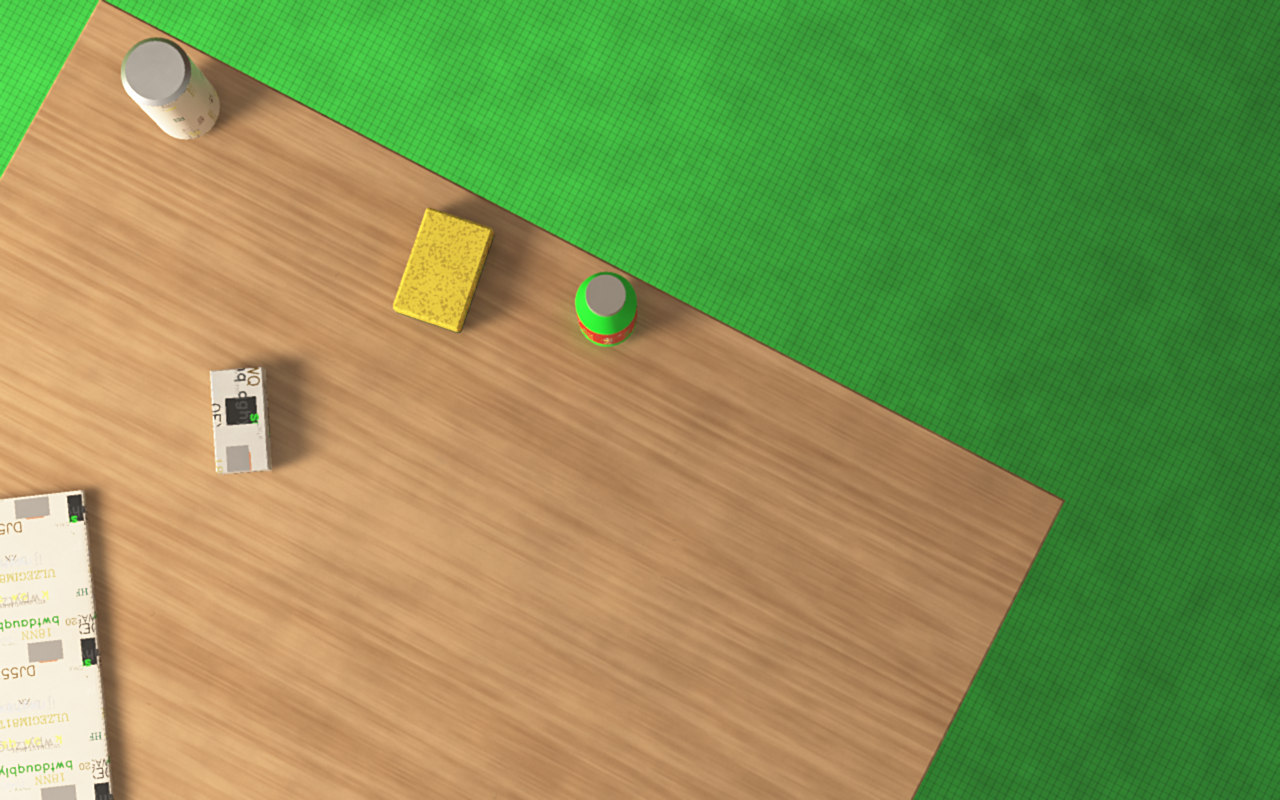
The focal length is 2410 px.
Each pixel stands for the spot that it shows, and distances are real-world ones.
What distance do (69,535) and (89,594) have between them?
4.9 centimetres

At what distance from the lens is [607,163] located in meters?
2.686

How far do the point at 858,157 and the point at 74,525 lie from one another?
1.108 meters

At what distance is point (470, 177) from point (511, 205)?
0.183ft

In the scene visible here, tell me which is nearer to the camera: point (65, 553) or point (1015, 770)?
point (65, 553)

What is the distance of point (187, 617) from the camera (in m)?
1.906

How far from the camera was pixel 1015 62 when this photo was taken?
8.848 feet

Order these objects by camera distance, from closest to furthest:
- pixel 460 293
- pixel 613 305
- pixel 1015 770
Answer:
pixel 613 305, pixel 460 293, pixel 1015 770

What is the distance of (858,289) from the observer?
2.673 meters

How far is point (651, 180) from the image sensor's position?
105.68 inches

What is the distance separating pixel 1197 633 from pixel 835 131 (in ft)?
2.240

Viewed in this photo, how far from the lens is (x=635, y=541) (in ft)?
6.274

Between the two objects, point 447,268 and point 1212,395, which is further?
point 1212,395

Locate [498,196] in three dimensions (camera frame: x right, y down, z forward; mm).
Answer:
(-158, -227, 2682)

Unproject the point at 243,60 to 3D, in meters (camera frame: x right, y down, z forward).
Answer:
(-0.444, -0.380, 2.696)

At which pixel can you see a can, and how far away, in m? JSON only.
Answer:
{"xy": [170, 88], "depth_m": 1.809}

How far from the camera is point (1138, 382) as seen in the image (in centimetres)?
266.5

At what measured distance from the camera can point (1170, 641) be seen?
2639 millimetres

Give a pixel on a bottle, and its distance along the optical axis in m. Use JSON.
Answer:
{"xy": [606, 308], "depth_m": 1.790}
